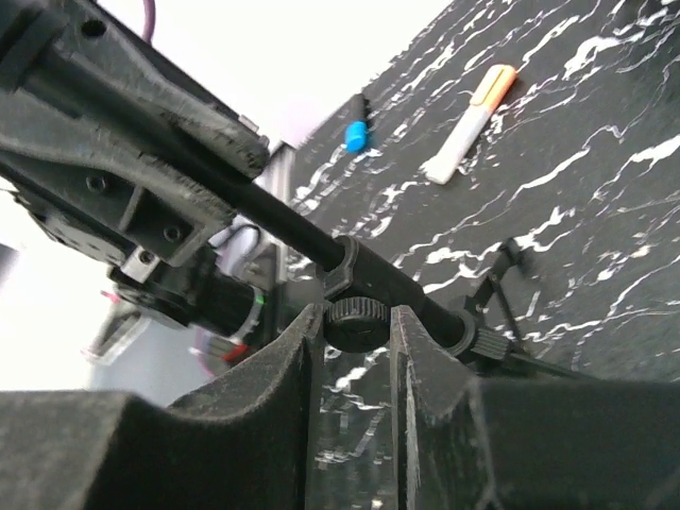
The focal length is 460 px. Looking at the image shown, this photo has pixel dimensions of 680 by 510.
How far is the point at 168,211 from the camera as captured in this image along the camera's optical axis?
0.573 ft

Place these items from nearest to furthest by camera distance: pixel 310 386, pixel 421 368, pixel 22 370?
pixel 421 368 → pixel 310 386 → pixel 22 370

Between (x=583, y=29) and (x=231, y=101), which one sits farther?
(x=231, y=101)

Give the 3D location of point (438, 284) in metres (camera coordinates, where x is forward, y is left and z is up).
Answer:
(0.339, -0.074, -0.022)

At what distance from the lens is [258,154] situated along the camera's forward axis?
11.5cm

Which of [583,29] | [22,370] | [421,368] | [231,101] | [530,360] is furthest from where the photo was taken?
[22,370]

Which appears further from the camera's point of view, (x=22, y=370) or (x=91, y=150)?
(x=22, y=370)

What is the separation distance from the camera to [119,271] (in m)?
0.407

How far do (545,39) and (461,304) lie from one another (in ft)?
0.999

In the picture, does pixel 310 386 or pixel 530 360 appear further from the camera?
pixel 530 360

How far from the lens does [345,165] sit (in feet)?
1.786

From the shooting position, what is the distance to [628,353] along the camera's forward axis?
0.218m

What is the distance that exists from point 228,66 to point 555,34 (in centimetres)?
41.3

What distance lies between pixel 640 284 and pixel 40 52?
0.261 metres

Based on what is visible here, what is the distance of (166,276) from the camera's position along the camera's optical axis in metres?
0.426

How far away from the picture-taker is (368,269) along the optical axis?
0.507 feet

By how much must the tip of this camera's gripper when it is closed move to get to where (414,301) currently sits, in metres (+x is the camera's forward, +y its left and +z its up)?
(0.017, -0.021, 0.002)

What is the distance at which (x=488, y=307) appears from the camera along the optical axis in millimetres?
295

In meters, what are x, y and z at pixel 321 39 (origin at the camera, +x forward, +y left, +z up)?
(0.597, 0.023, 0.276)

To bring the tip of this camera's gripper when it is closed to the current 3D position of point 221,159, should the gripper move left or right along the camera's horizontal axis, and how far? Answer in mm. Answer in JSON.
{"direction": "left", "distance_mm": 37}

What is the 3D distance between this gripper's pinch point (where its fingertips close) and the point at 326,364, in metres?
0.255

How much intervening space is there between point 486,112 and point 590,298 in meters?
0.201

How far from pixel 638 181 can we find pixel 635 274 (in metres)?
0.062

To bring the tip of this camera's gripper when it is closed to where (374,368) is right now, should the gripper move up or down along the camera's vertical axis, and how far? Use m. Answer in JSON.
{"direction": "down", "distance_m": 0.067}

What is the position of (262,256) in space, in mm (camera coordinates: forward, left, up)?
(575, 92, -2)

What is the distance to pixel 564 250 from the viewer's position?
0.273 metres

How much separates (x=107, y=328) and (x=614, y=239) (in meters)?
0.941
